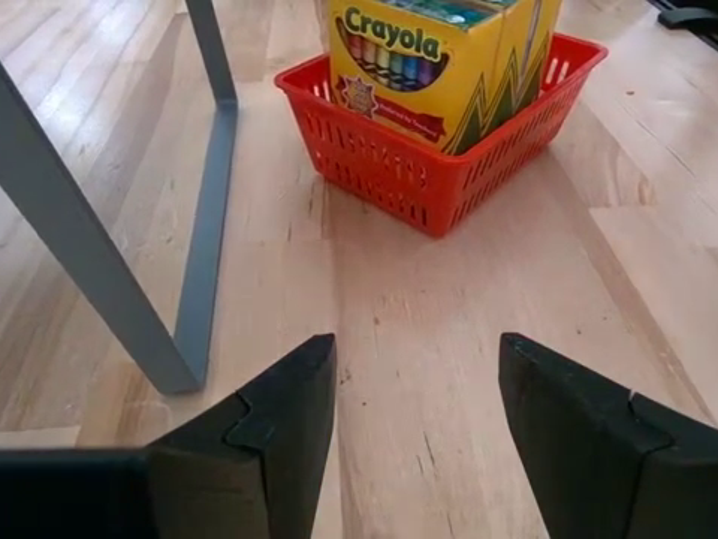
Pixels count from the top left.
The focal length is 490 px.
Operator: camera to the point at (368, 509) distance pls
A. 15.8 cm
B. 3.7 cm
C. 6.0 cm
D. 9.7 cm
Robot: A. 15.8 cm
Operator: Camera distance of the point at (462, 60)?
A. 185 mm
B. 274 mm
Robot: A. 185 mm
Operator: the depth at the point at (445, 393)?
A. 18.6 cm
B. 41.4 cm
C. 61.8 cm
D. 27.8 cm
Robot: A. 18.6 cm
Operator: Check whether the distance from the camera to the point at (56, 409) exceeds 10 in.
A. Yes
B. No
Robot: B. No
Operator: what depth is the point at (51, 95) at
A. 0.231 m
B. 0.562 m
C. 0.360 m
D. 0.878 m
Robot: C. 0.360 m
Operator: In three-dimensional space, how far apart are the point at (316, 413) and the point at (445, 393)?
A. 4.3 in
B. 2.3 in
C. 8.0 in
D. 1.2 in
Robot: A. 4.3 in
